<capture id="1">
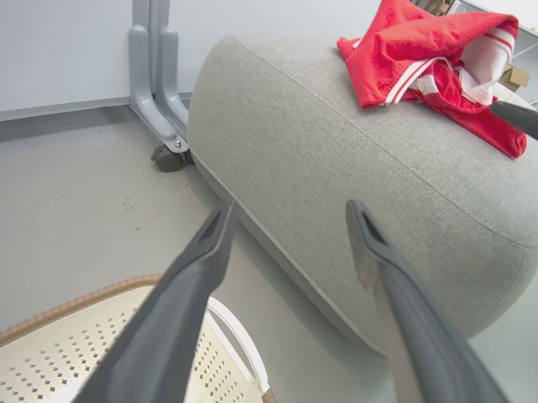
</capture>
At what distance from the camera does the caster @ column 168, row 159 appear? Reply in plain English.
I'd say 601 mm.
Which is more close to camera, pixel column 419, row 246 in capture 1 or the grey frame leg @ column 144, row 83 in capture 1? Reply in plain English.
The nearer one is pixel column 419, row 246 in capture 1.
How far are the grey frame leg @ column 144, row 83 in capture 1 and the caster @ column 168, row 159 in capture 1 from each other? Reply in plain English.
They're about 190 mm apart.
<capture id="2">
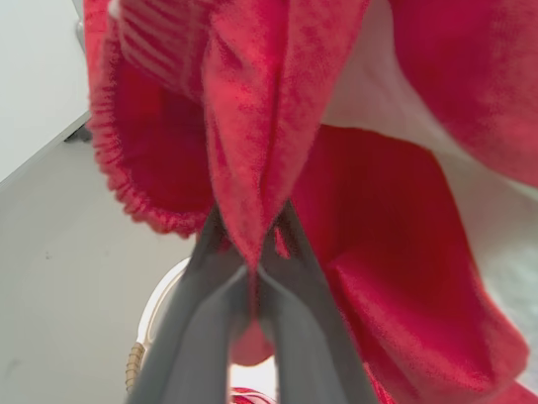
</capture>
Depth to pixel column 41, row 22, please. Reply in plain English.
The camera is 817 mm from pixel column 41, row 22.
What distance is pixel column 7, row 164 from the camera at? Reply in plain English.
I'd estimate 825 mm.
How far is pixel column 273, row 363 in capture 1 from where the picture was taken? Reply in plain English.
Depth: 424 mm.
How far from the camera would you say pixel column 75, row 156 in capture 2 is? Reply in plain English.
Looks like 1008 mm.
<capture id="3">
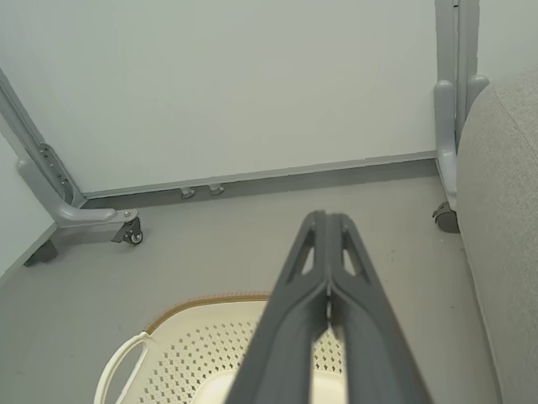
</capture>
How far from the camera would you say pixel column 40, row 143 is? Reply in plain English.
Its depth is about 1034 mm.
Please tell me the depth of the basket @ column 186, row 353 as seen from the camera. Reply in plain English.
Maybe 585 mm.
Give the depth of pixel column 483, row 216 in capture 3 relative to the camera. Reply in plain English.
Somewhere near 414 mm.
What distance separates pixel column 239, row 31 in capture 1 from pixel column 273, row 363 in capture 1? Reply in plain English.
Estimated: 760 mm.
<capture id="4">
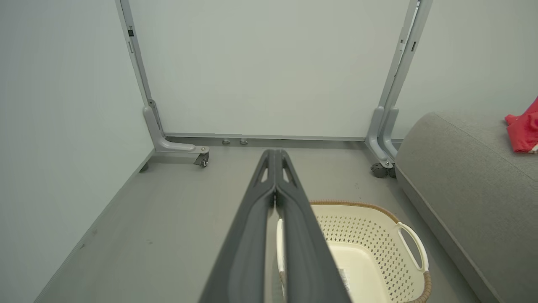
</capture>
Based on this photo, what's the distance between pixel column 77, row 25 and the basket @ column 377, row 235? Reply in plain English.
Estimated: 892 mm.
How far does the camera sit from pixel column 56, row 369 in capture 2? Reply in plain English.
Roughly 639 mm.
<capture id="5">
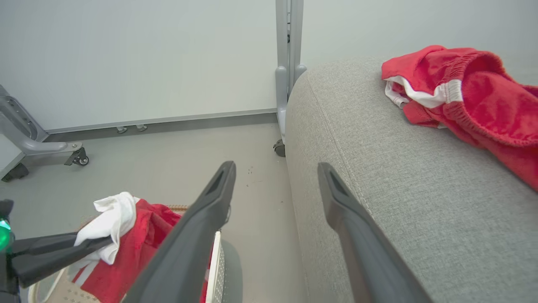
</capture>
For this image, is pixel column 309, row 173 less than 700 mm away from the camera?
Yes.
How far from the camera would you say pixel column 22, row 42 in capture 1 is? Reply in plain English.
Close to 447 mm.
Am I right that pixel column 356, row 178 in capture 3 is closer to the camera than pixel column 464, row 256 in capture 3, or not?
No.
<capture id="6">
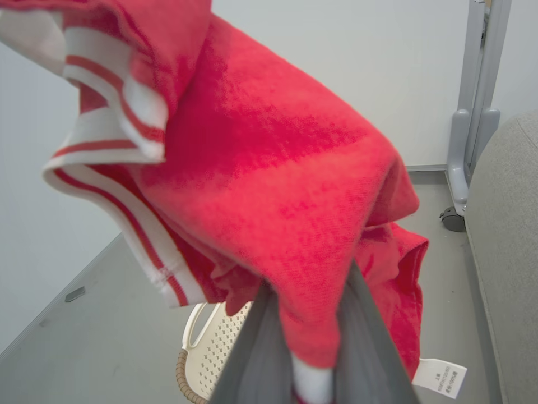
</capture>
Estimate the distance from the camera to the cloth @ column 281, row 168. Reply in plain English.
That's 79 mm.
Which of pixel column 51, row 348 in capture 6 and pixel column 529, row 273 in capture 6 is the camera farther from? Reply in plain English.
Pixel column 51, row 348 in capture 6 lies farther out.
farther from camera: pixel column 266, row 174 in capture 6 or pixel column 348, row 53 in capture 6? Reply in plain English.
Pixel column 348, row 53 in capture 6, I'd say.
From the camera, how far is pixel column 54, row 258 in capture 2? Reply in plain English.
I'd estimate 792 mm.
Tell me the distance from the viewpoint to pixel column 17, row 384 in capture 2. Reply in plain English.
630 mm or so.
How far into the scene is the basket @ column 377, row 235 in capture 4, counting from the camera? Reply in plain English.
530 mm.
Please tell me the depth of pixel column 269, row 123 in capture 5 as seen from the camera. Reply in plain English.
The depth is 854 mm.
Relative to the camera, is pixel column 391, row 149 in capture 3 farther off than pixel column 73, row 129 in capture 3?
No.
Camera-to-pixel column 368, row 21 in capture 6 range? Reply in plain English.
Pixel column 368, row 21 in capture 6 sits about 594 mm away.
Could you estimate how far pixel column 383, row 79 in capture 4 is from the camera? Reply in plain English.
815 mm or so.
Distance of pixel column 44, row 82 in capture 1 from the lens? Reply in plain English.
509 mm or so.
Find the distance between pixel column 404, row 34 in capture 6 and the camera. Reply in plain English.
Around 582 mm.
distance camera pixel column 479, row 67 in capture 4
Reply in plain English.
Depth: 781 mm.
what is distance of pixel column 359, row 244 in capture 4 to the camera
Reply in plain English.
It's 569 mm away.
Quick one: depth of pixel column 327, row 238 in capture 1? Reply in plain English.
It's roughly 346 mm from the lens.
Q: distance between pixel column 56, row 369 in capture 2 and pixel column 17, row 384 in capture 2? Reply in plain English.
52 mm
